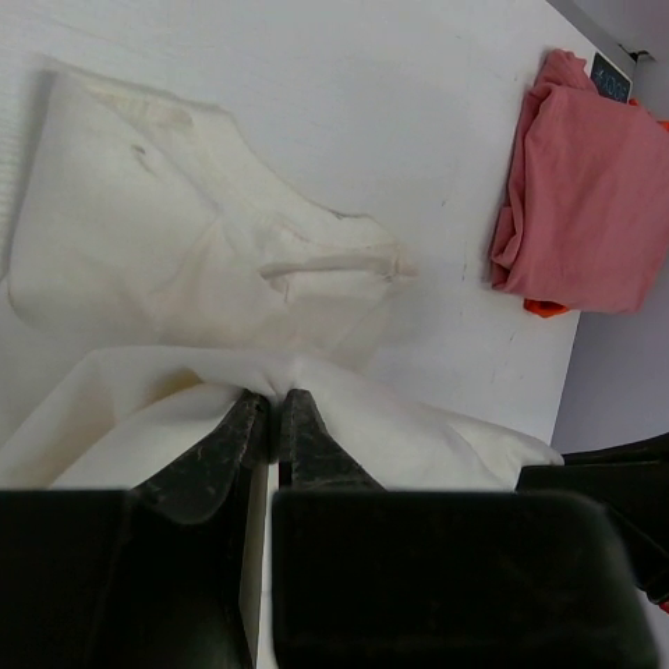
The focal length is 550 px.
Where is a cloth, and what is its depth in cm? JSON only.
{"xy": [602, 181], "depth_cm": 48.2}
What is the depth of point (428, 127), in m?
0.387
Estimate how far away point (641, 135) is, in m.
0.486
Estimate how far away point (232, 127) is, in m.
0.281
